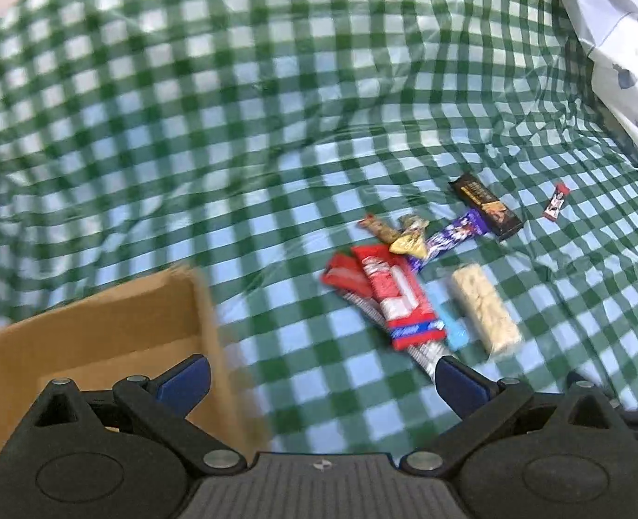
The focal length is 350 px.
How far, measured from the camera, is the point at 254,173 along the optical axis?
482 mm

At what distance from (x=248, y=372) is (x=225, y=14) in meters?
0.47

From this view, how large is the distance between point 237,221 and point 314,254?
126 millimetres

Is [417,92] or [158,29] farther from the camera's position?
[417,92]

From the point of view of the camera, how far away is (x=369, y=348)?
348mm

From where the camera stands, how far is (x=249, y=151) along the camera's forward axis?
0.48 metres

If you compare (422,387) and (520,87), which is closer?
(422,387)

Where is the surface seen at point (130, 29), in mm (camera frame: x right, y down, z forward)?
(-264, -324, 351)

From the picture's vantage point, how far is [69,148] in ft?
1.35

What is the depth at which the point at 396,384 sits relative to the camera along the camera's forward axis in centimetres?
32.1

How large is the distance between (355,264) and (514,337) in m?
0.20

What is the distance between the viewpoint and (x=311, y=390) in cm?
32.6

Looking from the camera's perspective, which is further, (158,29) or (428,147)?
(428,147)

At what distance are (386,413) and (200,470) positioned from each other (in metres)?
0.28

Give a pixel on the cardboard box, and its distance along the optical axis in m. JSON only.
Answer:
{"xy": [102, 317], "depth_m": 0.272}

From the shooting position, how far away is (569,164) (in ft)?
1.64

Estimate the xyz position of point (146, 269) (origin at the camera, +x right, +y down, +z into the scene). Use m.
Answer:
(-0.237, 0.011, 0.433)

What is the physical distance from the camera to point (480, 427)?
6.7cm
